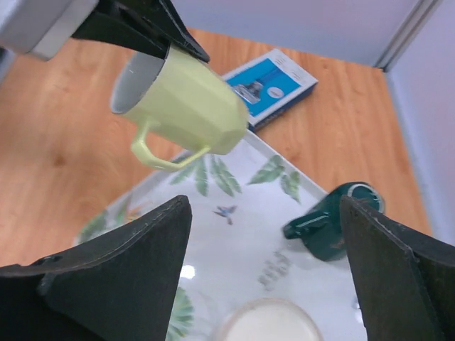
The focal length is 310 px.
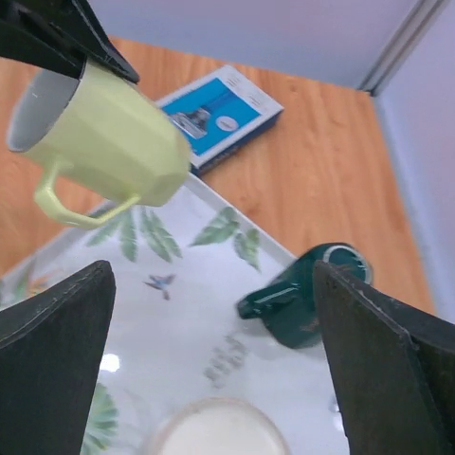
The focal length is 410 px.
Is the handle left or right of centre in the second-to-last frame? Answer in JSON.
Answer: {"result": "left"}
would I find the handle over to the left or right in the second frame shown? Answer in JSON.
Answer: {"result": "left"}
